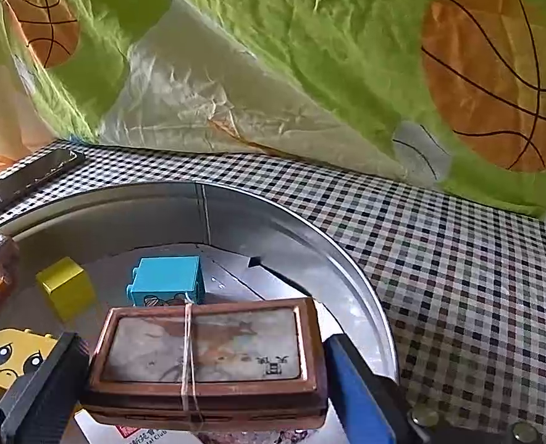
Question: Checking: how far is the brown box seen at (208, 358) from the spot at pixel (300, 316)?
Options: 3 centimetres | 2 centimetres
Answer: 3 centimetres

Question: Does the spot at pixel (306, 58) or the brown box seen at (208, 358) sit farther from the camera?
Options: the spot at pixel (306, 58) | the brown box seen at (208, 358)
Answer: the spot at pixel (306, 58)

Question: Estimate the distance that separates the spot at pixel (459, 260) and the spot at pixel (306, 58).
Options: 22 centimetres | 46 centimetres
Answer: 22 centimetres

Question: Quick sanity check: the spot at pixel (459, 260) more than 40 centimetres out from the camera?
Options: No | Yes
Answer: No

